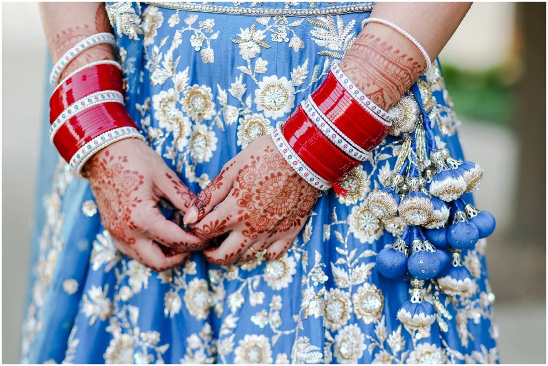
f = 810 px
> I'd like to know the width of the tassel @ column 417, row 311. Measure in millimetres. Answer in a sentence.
It's about 31 millimetres across.
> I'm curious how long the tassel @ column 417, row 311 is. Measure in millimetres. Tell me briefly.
close to 49 millimetres
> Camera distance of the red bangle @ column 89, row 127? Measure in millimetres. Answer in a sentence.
I'd say 677 millimetres.
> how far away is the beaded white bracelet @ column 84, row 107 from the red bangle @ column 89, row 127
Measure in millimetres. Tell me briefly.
Looks like 18 millimetres.
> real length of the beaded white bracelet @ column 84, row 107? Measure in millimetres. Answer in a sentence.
I'd say 66 millimetres.
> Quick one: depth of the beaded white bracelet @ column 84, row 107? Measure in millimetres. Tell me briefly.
Around 682 millimetres.
